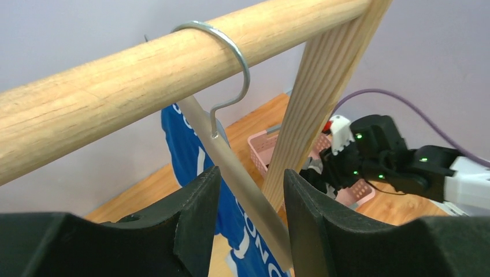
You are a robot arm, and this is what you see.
how far is the round top rail at (115, 75) off the gripper centerline, left or right (centimetres)? Reply in plain English. -> Roughly 5 centimeters left for the round top rail at (115, 75).
